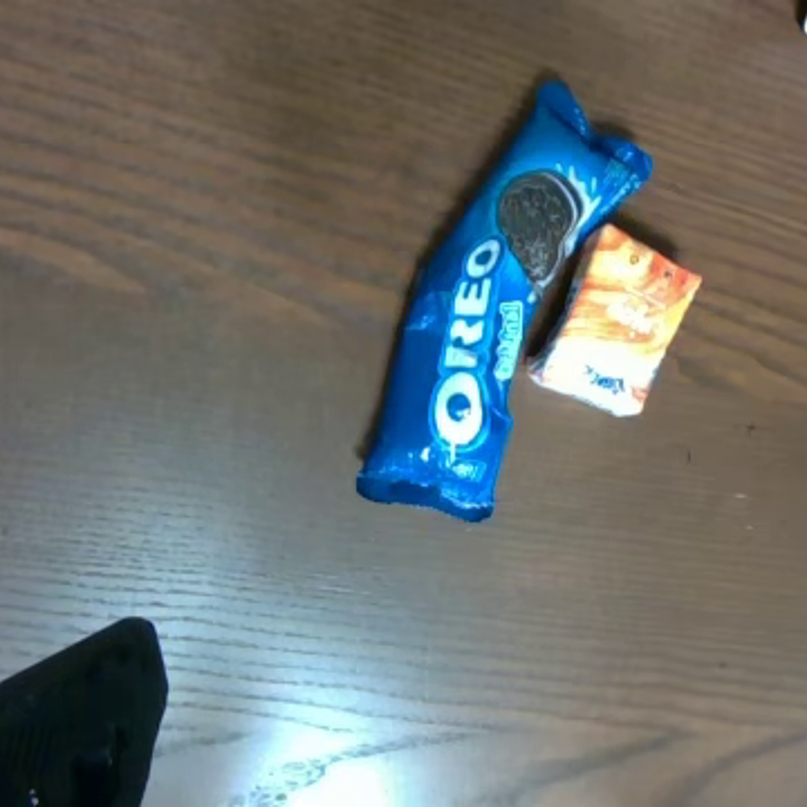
Prompt: If the orange packet at (x=631, y=292) were slid sideways to the farther side edge of the photo, which edge would it reach, left or right?
Response: Left

Prompt: To turn away from the blue Oreo pack at (x=568, y=175), should the wrist camera pan right or left?
Response: Left

